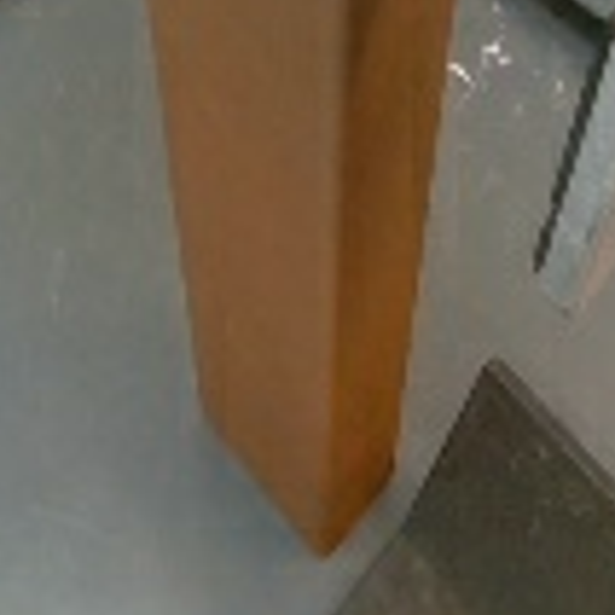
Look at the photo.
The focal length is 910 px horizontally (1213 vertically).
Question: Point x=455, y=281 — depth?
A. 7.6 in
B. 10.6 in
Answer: B. 10.6 in

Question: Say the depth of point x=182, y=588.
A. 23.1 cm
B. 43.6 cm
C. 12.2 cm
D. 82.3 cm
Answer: A. 23.1 cm

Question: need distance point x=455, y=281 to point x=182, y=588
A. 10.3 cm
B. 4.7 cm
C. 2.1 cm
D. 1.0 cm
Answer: A. 10.3 cm

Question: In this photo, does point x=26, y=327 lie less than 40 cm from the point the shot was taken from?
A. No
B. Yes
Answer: B. Yes

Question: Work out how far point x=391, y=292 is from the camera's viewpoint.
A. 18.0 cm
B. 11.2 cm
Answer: A. 18.0 cm

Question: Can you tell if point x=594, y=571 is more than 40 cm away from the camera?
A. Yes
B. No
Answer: B. No

